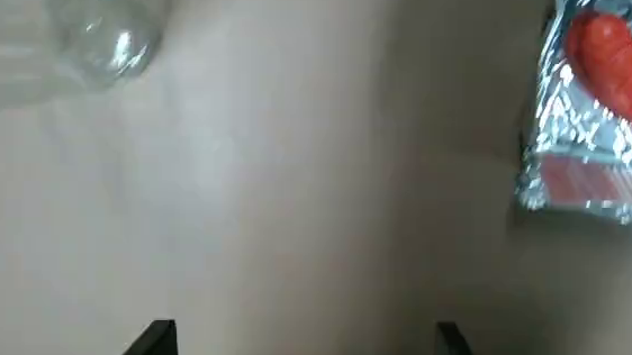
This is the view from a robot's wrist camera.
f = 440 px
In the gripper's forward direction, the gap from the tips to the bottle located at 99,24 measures 15 centimetres.
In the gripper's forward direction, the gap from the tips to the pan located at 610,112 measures 15 centimetres.
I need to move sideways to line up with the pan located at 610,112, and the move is 19 centimetres right.
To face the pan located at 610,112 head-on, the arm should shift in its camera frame up.
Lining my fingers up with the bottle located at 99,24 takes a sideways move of 15 centimetres left.
